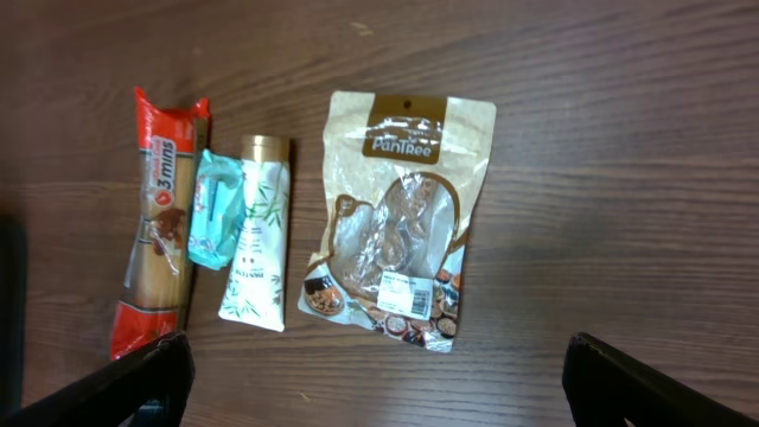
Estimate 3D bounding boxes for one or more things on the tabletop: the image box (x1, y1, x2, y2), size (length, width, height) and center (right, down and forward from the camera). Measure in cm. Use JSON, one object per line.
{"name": "brown and white pouch", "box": [299, 91, 496, 352], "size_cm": [22.6, 15.1, 3.4], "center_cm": [1.2, 0.1, 36.5]}
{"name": "white tube with gold cap", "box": [219, 135, 291, 332], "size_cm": [20.5, 6.6, 4.9], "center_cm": [-12.3, 2.3, 40.6]}

